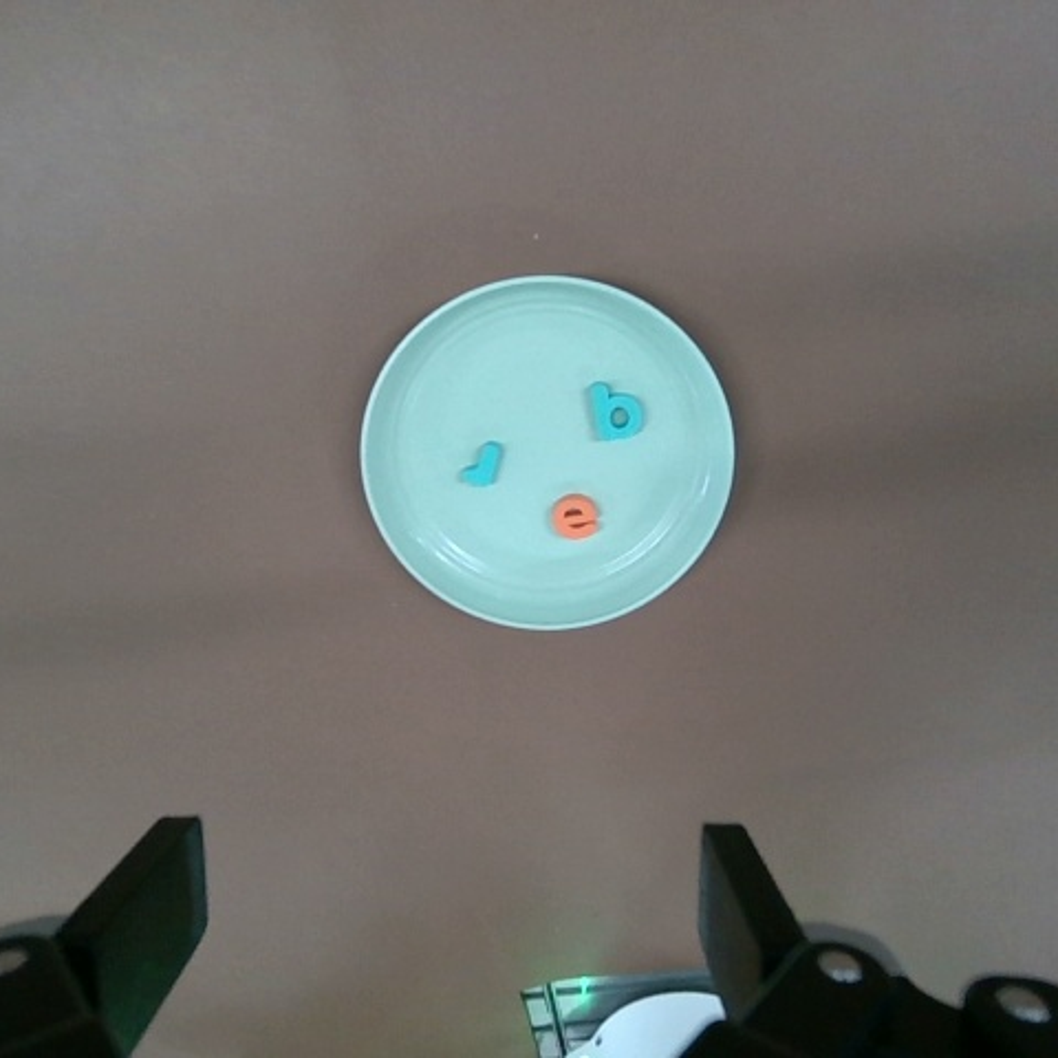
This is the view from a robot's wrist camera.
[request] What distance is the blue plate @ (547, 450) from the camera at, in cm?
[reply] Somewhere near 47.4 centimeters.
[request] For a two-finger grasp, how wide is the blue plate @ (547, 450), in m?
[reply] roughly 0.196 meters
